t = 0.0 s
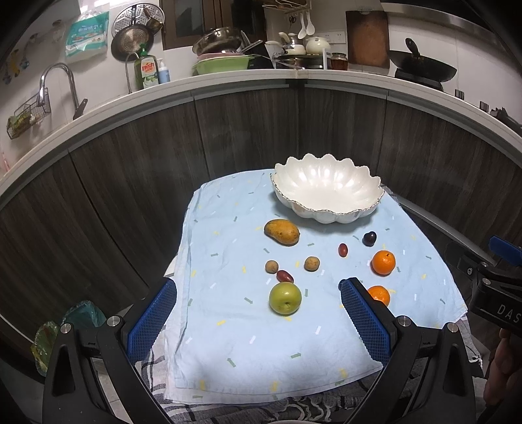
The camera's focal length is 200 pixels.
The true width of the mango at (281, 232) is 0.049 m.
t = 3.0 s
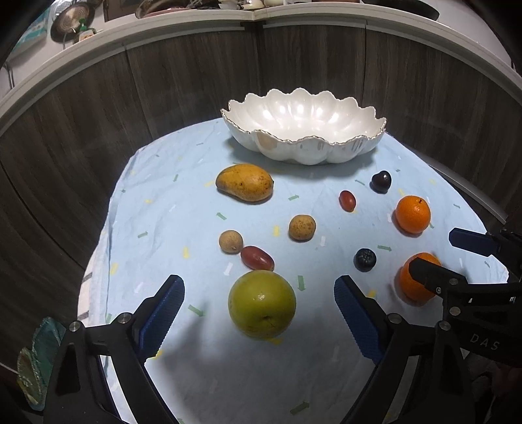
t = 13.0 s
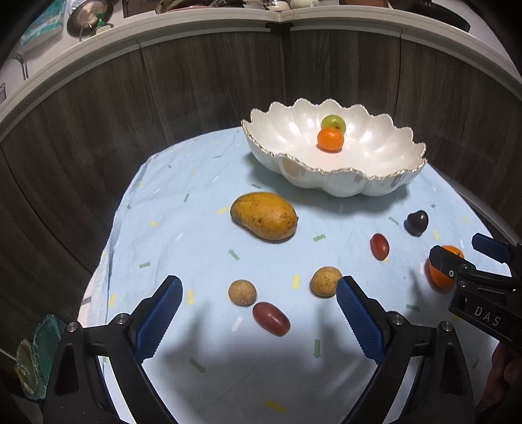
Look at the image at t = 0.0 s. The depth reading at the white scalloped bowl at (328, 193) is 0.511 m.
